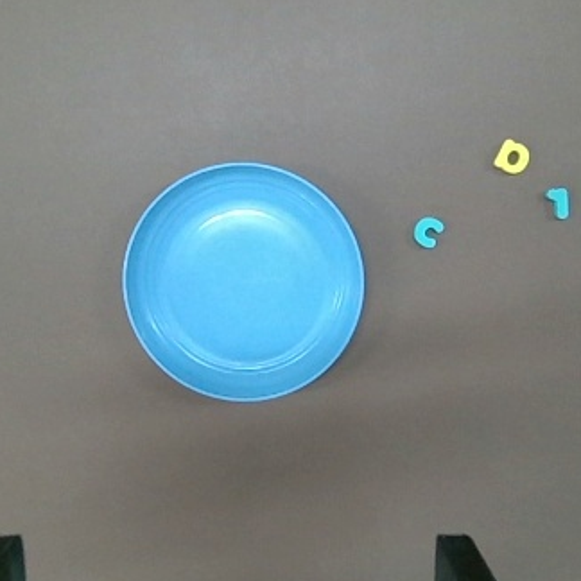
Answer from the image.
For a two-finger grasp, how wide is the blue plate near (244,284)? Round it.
Best guess: 20 centimeters.

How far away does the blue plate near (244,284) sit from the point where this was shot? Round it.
Maybe 59 centimeters.

